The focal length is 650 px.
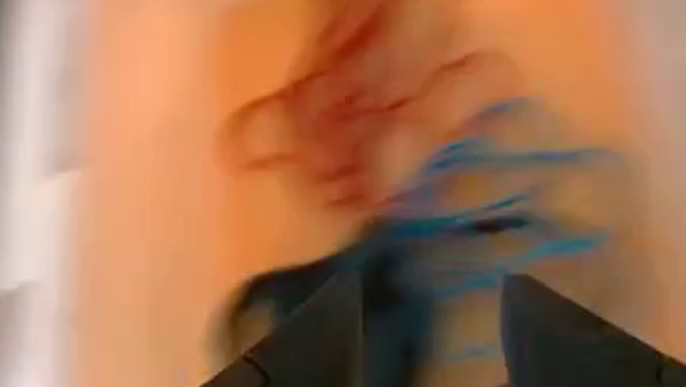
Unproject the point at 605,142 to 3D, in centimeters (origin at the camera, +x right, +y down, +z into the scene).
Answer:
(9.2, -1.8, 22.2)

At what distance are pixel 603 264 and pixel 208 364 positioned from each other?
15.6 cm

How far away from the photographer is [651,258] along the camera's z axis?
20.5cm

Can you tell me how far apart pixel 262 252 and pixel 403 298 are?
0.236 feet

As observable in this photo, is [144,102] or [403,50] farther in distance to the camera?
[144,102]

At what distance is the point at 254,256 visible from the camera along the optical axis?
268mm

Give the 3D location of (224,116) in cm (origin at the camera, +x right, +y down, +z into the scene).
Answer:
(-5.3, -3.5, 29.5)

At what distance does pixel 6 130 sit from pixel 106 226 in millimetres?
101

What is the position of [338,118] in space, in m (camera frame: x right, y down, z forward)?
(-0.002, -0.031, 0.268)

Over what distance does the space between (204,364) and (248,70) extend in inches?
5.12

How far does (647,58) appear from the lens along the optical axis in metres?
0.224

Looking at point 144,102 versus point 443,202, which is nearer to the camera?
point 443,202

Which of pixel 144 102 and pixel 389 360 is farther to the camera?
pixel 144 102

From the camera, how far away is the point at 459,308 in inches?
8.76

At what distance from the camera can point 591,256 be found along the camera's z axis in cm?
21.1

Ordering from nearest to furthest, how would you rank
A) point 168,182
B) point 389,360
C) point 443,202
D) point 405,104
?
point 389,360, point 443,202, point 405,104, point 168,182

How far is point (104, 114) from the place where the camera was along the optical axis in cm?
30.6

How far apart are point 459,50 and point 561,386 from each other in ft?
0.639

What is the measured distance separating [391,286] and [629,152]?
94mm

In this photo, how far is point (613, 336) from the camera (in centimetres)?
7.9

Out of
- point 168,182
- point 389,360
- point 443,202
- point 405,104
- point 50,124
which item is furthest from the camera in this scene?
point 50,124

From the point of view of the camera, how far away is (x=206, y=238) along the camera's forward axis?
0.921 ft

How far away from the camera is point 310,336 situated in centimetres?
8.0
